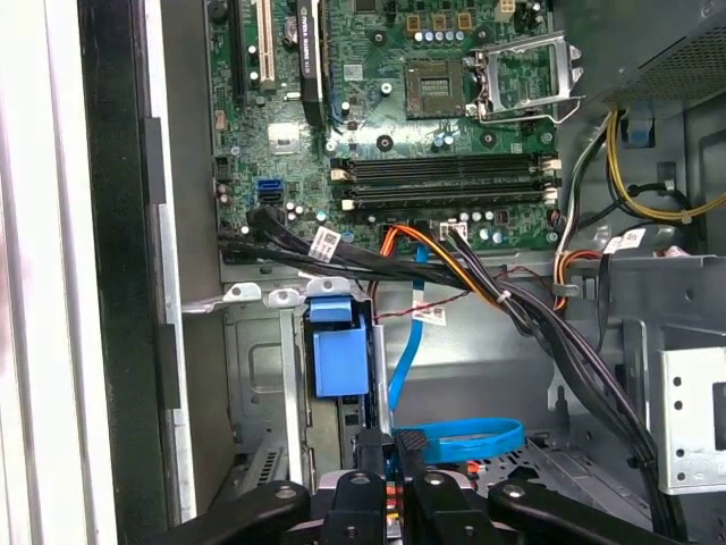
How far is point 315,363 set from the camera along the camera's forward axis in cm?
17.8

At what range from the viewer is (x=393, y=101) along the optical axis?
1.049ft

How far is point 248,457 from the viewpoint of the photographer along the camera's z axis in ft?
1.064

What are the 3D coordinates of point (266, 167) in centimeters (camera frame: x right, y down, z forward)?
(-6.6, -7.7, 31.5)

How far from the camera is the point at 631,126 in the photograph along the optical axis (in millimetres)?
338

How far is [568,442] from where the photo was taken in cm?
33.2

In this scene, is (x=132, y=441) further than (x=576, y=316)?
No

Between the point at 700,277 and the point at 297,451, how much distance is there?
195 mm

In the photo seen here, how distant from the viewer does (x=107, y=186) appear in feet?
0.518

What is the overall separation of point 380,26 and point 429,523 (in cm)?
32.1

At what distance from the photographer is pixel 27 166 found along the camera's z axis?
12.80 inches

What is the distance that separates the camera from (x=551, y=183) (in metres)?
0.311

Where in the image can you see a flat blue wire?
[465,437]

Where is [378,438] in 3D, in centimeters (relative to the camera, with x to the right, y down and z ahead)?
(0.6, 5.6, 15.7)

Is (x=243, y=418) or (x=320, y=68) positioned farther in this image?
(x=243, y=418)

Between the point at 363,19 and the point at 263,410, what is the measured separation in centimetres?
29.1

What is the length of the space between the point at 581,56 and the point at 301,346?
0.270 meters

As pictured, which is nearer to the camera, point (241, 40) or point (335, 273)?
point (335, 273)
